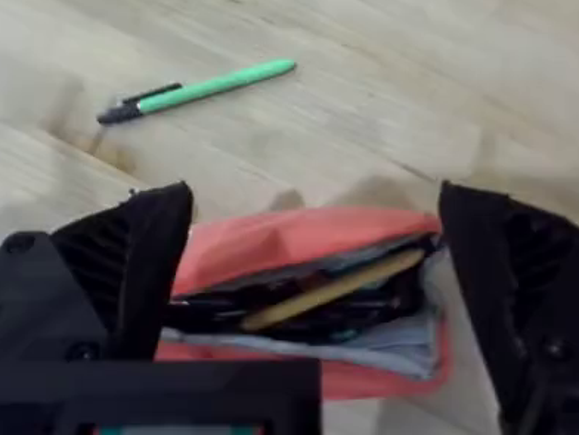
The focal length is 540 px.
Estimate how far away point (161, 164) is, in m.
0.384
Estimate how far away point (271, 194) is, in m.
0.374
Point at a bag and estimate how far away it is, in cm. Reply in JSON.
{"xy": [262, 255], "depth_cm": 29.3}
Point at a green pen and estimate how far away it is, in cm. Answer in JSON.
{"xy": [176, 93], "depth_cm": 37.9}
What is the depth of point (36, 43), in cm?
40.4
